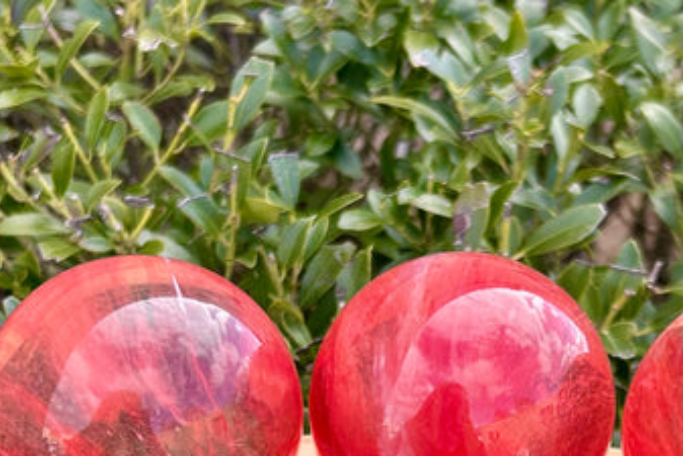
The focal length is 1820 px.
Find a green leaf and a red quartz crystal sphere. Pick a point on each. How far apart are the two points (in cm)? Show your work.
Green leaf: at (564, 230), depth ≈ 45.6 cm
Red quartz crystal sphere: at (138, 410), depth ≈ 35.1 cm
Offset across the image ≈ 9.8 cm
Depth offset = 45.6 - 35.1 = 10.5 cm
Total distance = √(offset across the image² + depth offset²) = √(9.8² + 10.5²) = 14.4 cm
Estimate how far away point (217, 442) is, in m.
0.358
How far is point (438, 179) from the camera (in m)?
0.470
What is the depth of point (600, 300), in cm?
47.0
